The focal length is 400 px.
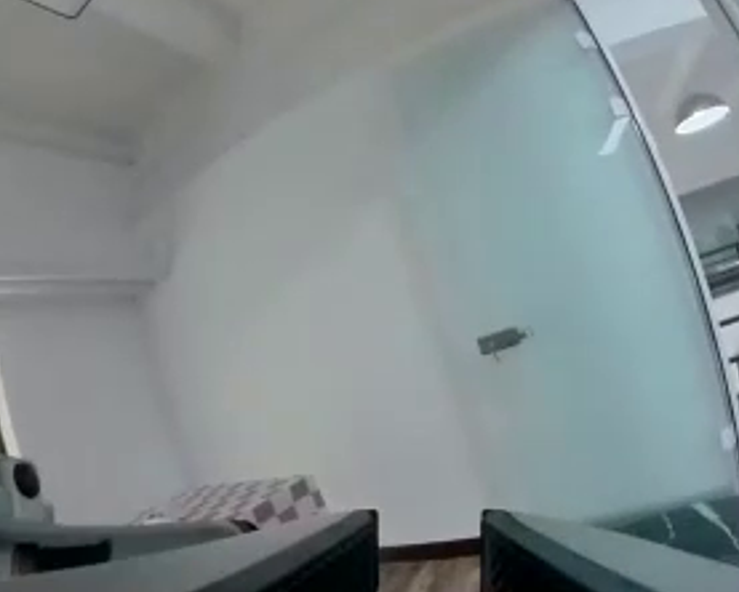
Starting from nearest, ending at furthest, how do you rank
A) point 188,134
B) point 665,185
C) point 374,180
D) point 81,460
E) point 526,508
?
1. point 665,185
2. point 526,508
3. point 374,180
4. point 81,460
5. point 188,134

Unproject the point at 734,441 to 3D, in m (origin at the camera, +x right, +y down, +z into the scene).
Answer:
(1.392, 0.562, 1.109)

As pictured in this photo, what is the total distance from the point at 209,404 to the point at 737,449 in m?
2.70

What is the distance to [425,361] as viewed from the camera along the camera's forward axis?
1.69m

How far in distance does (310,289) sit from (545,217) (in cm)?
112.8

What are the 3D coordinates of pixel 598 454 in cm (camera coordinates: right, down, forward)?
(89.2, 63.2, 135.4)

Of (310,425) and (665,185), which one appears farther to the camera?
(310,425)

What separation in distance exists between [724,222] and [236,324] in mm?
3683

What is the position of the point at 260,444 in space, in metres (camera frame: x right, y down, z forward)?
(-0.627, 0.818, 2.179)

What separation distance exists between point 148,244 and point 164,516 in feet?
6.29

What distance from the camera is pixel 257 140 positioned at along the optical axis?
2.18 m

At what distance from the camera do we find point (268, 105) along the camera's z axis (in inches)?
85.35

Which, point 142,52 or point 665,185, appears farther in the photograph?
point 142,52

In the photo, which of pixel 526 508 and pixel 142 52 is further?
pixel 142 52

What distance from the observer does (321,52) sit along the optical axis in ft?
6.62

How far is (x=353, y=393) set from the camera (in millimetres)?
1870

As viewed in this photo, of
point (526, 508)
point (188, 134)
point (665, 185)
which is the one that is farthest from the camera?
point (188, 134)

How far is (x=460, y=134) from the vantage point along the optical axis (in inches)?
63.45

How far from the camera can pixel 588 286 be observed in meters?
1.38

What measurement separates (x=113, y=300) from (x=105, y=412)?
2.466 feet

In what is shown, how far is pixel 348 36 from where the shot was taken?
194.2 cm

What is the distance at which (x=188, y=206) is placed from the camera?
2.45 metres

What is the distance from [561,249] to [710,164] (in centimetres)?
244.1
